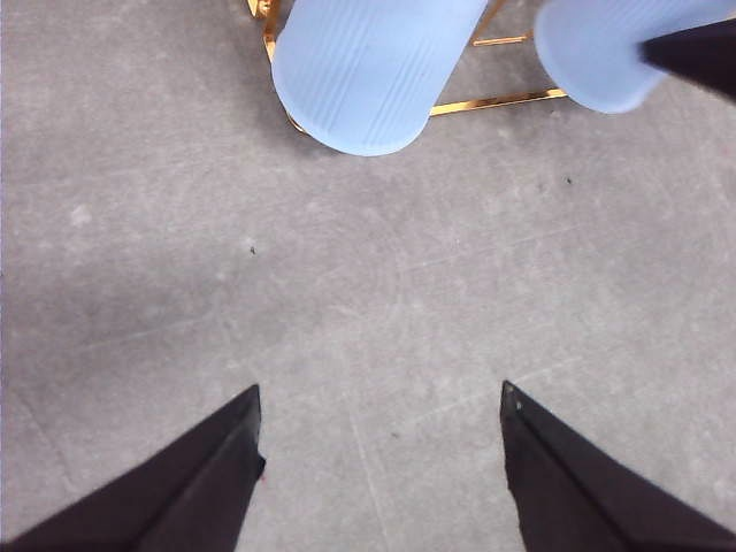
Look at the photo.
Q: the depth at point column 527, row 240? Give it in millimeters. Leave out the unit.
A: 338
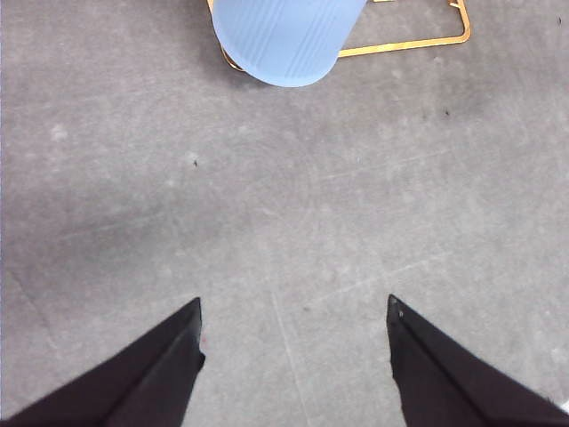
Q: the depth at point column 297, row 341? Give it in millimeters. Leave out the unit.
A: 273
